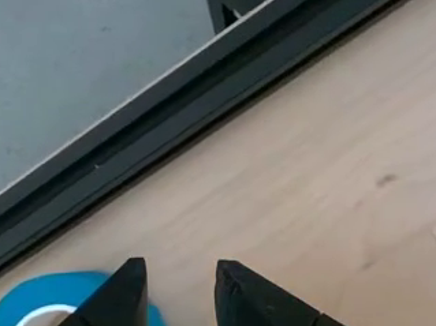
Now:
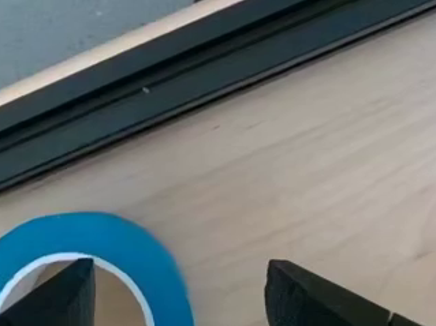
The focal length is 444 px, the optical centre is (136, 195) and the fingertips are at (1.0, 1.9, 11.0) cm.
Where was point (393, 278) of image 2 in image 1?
[347, 288]
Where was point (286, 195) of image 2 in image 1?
[235, 231]
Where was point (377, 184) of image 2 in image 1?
[314, 207]
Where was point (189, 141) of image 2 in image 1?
[150, 198]
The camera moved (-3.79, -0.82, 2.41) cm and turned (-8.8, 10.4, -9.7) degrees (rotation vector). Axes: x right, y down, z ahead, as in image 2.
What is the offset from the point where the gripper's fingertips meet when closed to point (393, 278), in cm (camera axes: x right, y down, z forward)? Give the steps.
Same point in image 1: (347, 288)
Lens distortion: small
Corrected for the turn = (347, 288) rotated by (8.8, -10.4, 9.7) degrees = (240, 240)
Shift in x = 240 - 393 = -153 px
Pixels from centre = 240 - 136 = 104 px
Depth = (focal length × move right - pixels from centre × move ahead) / shift = (444 × (-3.79) - 104 × 2.41) / (-153) = (-1682.76 - 250.64) / (-153) = -1933.4 / (-153) = 12.6 cm
Right of the camera = (x - centre x) × depth / focal length = (393 - 136) × 12.6 / 444 = 7.3 cm
Down from the camera = (y - centre y) × depth / focal length = (278 - 195) × 12.6 / 444 = 2.4 cm
From the fingertips = (right, down, depth) - fingertips = (7.3, 2.4, 12.6) - (1.0, 1.9, 11.0) = (6.3, 0.5, 1.6) cm
Would the fingertips close on that exact spot? no
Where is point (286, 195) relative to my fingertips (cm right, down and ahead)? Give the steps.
Same point in image 1: (235, 231)
Lens distortion: small
Corrected for the turn = (235, 231) rotated by (8.8, -10.4, 9.7) degrees = (151, 172)
Shift in x = 151 - 286 = -135 px
Pixels from centre = 151 - 136 = 15 px
Depth = (focal length × move right - pixels from centre × move ahead) / shift = (444 × (-3.79) - 15 × 2.41) / (-135) = (-1682.76 - 36.15) / (-135) = -1718.91 / (-135) = 12.7 cm
Right of the camera = (x - centre x) × depth / focal length = (286 - 136) × 12.7 / 444 = 4.3 cm
Down from the camera = (y - centre y) × depth / focal length = (195 - 195) × 12.7 / 444 = 0.0 cm
From the fingertips = (right, down, depth) - fingertips = (4.3, 0.0, 12.7) - (1.0, 1.9, 11.0) = (3.3, -1.9, 1.7) cm
Would the fingertips close on that exact spot? no
